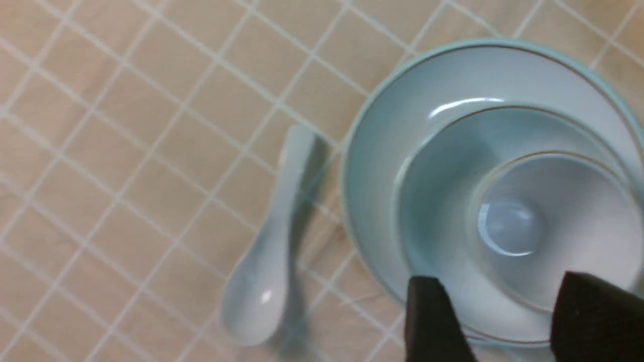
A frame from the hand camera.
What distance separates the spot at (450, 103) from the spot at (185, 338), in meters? That's roughly 0.225 meters.
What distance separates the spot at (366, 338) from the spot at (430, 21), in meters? That's roughly 0.201 meters.
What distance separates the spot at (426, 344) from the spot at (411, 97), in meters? That's roughly 0.200 meters.
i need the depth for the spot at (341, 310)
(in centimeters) Roughly 29.1 centimeters from the viewpoint.
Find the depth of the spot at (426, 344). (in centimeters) Somewhere near 9.0 centimeters.
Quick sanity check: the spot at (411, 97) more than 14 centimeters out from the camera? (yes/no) yes
